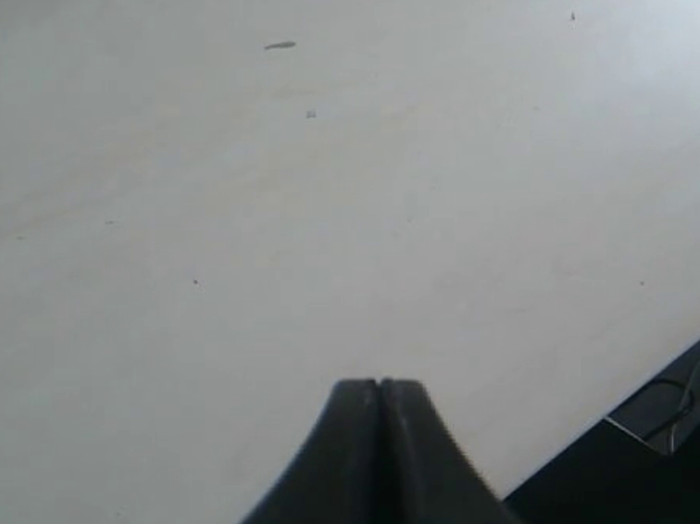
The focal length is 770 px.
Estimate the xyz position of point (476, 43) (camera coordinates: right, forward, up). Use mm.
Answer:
(60, 357, 103)

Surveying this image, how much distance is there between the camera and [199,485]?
11.75 inches

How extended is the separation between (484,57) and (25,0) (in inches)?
7.73

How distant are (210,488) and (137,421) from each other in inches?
1.49

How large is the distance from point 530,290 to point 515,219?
0.033 meters

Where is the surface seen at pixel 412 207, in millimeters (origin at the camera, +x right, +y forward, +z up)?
(28, 337, 24)

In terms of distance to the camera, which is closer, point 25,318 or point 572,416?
point 25,318

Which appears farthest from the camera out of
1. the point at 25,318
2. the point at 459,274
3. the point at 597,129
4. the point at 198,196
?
the point at 597,129

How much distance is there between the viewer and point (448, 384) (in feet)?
1.089

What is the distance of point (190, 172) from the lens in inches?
12.24

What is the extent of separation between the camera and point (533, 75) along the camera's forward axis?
364 millimetres

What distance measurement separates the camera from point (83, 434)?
289mm

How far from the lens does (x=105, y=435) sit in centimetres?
29.1

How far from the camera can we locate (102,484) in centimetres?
28.9

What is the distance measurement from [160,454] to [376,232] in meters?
0.123

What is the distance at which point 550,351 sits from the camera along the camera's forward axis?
0.348 meters

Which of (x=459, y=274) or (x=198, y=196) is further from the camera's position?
(x=459, y=274)

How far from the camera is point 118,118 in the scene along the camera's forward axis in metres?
0.305

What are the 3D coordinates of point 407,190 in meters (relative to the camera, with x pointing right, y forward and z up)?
(0.026, 0.338, 0.032)

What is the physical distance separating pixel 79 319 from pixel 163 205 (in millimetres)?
53

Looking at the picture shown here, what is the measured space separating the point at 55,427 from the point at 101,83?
13.1 centimetres

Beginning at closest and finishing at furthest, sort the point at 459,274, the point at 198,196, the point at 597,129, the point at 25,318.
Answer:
the point at 25,318, the point at 198,196, the point at 459,274, the point at 597,129

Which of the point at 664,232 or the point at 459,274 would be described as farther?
the point at 664,232
